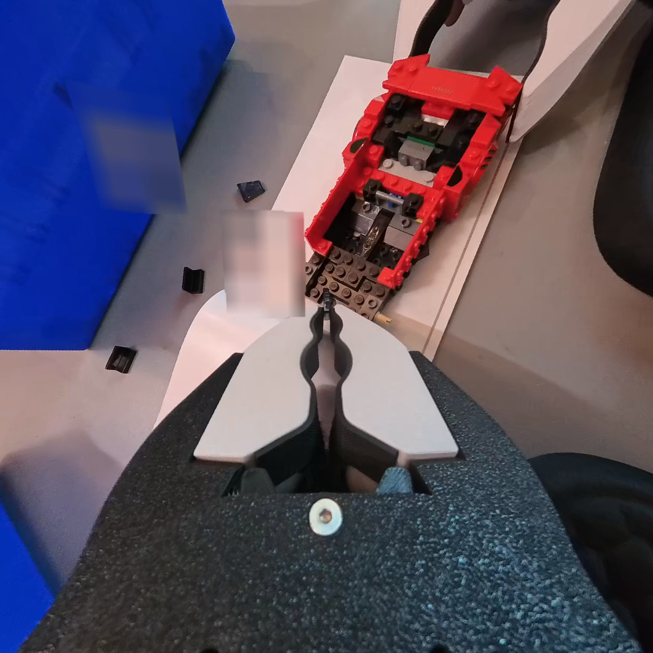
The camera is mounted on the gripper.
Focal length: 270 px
(1) What distance is the surface at (120, 537) from the camera at?
Solution: About 0.051 m.
(2) Which object lies further away from the lens, the surface at (448, 430) or the surface at (480, 324)?
Solution: The surface at (480, 324) lies farther out.
(3) Now find how far the surface at (251, 117) is from the surface at (448, 430).
Solution: Looks like 0.245 m.
(4) Range to the surface at (251, 117)?
Solution: 0.206 m.
(5) depth of the surface at (365, 281)
Solution: Maybe 0.146 m.
(6) From this vantage point, how far off is the surface at (482, 262)?
Solution: Around 0.146 m.
(7) Let me know the depth of the surface at (553, 357).
Solution: Its depth is about 0.129 m.
(8) What's the as-the-crow-flies distance from the surface at (120, 537) to the surface at (553, 357)?
Solution: 0.166 m or so.
